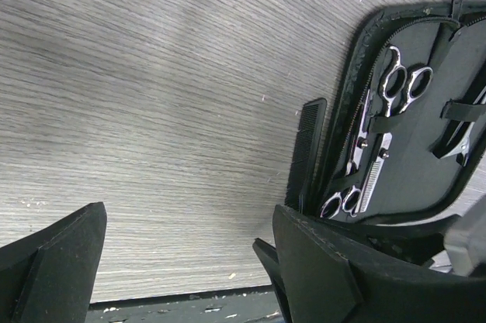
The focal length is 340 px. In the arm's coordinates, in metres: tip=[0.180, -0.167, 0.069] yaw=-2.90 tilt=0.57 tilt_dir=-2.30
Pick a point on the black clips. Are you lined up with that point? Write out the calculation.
Black clips: pixel (461, 138)
Where the gripper would land: (139, 154)
Offset right in the picture ≈ 0.289 m
Offset up in the picture ≈ -0.040 m, after correcting for the viewing angle (in raw pixels, the point is above the landing spot)
Picture right, in the arm's axes = (cos(yaw), sin(yaw)) = (cos(-2.90), sin(-2.90)) = (-0.971, -0.239)
Picture up, in the arm's axes = (-sin(yaw), cos(yaw)) = (0.239, -0.971)
Move = offset right × picture right + offset up × picture up = 0.289 × (-0.971, -0.239) + (-0.040) × (0.239, -0.971) = (-0.290, -0.030) m
Target = tip + move = (0.180, -0.167) + (-0.290, -0.030) = (-0.110, -0.197) m
Distance to move = √((-0.290)² + (-0.030)²) = 0.292 m
Lined up (within 0.02 m)? 0.292 ≥ 0.02, so no
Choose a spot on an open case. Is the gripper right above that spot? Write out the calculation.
Open case: pixel (408, 179)
Where the gripper would land: (139, 154)
Offset right in the picture ≈ 0.275 m
Offset up in the picture ≈ -0.092 m
Picture right, in the arm's axes = (cos(yaw), sin(yaw)) = (cos(-2.90), sin(-2.90)) = (-0.971, -0.239)
Picture up, in the arm's axes = (-sin(yaw), cos(yaw)) = (0.239, -0.971)
Move = offset right × picture right + offset up × picture up = 0.275 × (-0.971, -0.239) + (-0.092) × (0.239, -0.971) = (-0.289, 0.024) m
Target = tip + move = (0.180, -0.167) + (-0.289, 0.024) = (-0.109, -0.143) m
Distance to move = √((-0.289)² + 0.024²) = 0.290 m
Lined up (within 0.02 m)? 0.290 ≥ 0.02, so no
